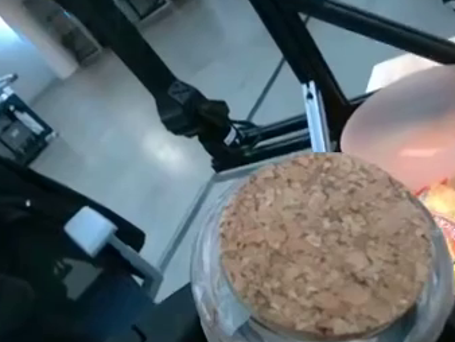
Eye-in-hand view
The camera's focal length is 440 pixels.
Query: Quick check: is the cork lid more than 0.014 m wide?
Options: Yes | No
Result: Yes
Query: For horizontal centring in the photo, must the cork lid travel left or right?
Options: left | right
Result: left
